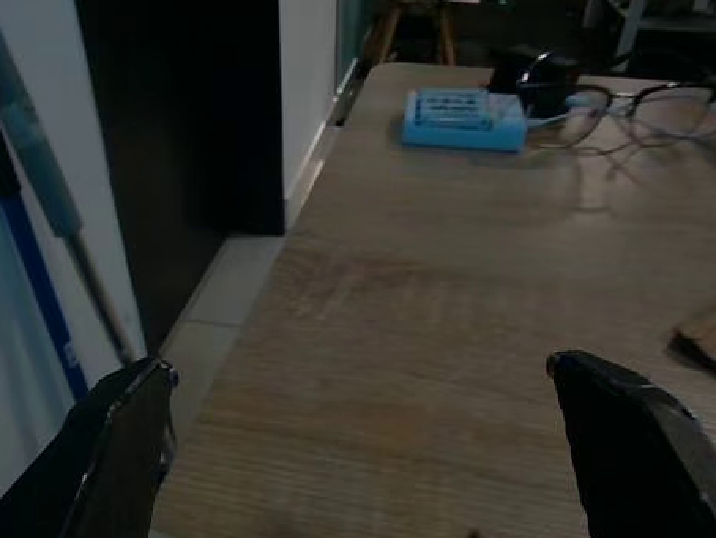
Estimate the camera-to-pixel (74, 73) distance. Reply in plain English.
In this image, the depth of pixel (74, 73) is roughly 721 mm.
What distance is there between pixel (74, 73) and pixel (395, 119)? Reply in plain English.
The 3D distance between pixel (74, 73) and pixel (395, 119) comes to 428 mm.
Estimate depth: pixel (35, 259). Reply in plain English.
Measured from the camera, pixel (35, 259) is 632 mm away.
